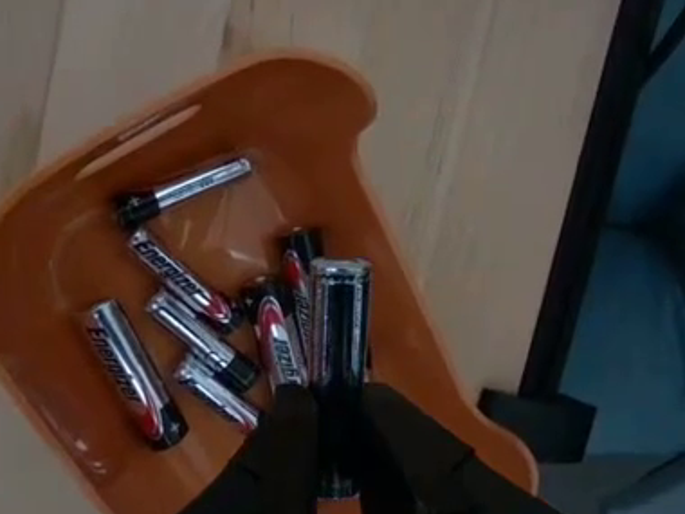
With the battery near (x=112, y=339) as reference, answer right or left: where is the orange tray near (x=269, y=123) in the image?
right
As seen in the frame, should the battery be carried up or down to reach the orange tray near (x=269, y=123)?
up
